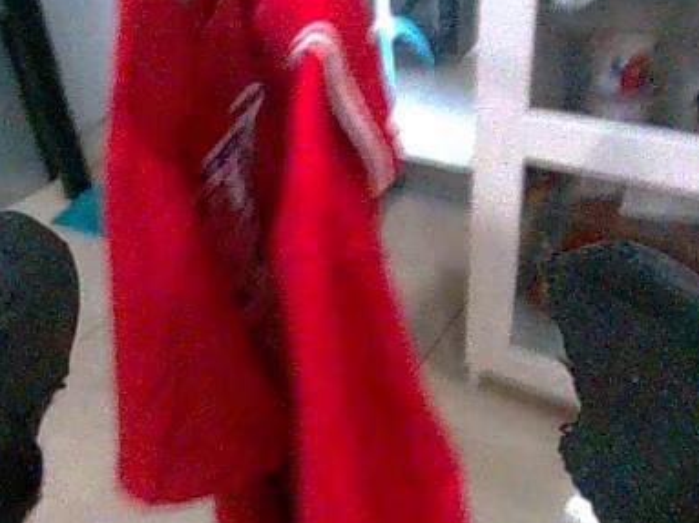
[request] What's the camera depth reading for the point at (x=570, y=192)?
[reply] Approx. 0.941 meters.
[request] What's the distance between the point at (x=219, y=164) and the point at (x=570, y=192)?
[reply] Approx. 0.674 meters.
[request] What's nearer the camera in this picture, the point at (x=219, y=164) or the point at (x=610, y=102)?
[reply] The point at (x=219, y=164).
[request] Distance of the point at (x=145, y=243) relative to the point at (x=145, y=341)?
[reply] Approx. 0.044 meters.
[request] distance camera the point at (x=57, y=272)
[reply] Approx. 0.089 meters.
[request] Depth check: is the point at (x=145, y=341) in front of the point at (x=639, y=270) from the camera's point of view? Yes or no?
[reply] No.
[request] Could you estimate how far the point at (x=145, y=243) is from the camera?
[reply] Approx. 0.321 meters.
